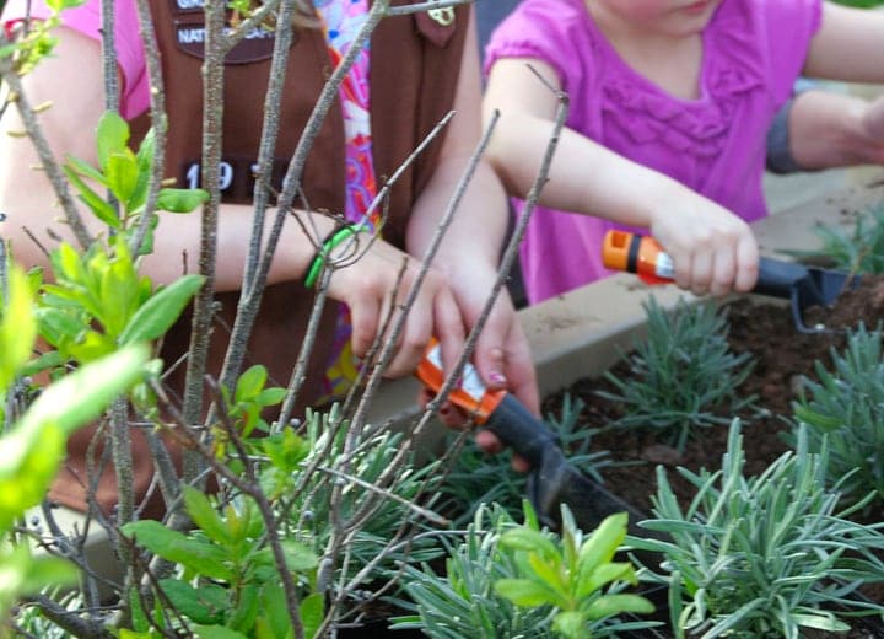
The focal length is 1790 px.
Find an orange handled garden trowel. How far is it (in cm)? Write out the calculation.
Location: (766, 283)
Opposite edges: (602, 248), (852, 288)
Size in the image = √((852 − 602)² + (288 − 248)²) = 253 px
True size ≈ 18.8 cm
Distance from the camera = focal length × true size ÷ size in the image = 1790 × 18.8 ÷ 253 = 133.0 cm
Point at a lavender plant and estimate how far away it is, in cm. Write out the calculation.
Location: (849, 414)
Opposite edges: (850, 332), (851, 501)
Size in the image = √((851 − 850)² + (501 − 332)²) = 169 px
True size ≈ 10.1 cm
Distance from the camera = focal length × true size ÷ size in the image = 1790 × 10.1 ÷ 169 = 107.0 cm
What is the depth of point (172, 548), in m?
0.776
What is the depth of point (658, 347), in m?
1.240
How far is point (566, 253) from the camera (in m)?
1.684
